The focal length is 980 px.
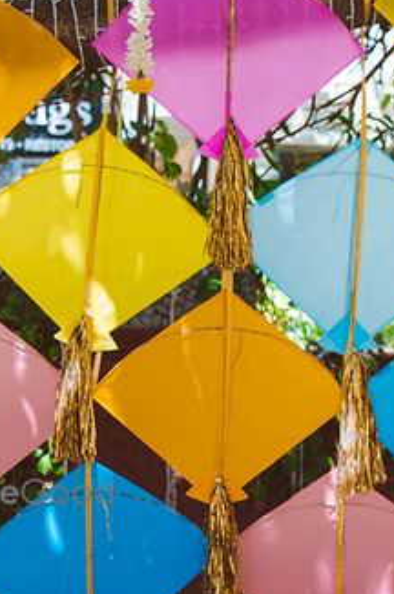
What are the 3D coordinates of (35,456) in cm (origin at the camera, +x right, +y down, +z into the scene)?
(-50, 49, 303)

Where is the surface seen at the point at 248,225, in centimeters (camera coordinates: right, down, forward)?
(8, -10, 144)

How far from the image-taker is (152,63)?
4.45 ft

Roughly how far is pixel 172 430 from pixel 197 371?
0.10m

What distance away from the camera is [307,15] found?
1414 millimetres

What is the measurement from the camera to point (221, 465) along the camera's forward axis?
1527 mm

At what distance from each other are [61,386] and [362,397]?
45 centimetres

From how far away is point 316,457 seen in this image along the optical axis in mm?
3159

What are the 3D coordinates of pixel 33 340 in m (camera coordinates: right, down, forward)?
(-0.50, 0.13, 3.01)

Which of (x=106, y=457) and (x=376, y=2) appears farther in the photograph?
(x=106, y=457)

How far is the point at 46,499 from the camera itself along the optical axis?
158 centimetres

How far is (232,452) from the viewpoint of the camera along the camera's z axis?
1.53 meters

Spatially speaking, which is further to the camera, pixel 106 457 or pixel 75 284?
pixel 106 457

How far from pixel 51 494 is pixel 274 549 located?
1.21ft

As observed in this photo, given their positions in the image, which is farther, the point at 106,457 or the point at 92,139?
the point at 106,457

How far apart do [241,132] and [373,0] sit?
29 centimetres

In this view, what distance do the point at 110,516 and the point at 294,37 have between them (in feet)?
2.61

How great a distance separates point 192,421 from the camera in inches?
59.8

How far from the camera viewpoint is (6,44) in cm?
140

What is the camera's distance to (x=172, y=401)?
4.95 ft

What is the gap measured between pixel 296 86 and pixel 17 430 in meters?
0.69
